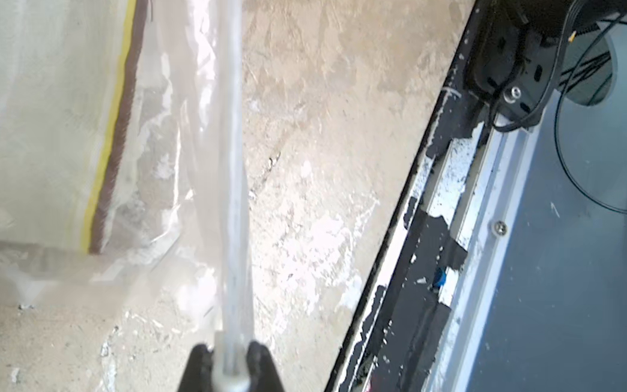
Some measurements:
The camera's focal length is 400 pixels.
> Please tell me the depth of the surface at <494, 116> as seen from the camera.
35.6 cm
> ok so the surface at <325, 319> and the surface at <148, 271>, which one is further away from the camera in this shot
the surface at <325, 319>
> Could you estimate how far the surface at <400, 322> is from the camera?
30.4 cm
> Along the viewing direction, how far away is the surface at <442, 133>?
33.7 cm
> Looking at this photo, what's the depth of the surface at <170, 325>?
23.4 cm
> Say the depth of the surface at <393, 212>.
31.5 cm
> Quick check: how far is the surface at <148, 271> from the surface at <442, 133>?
23.8 cm
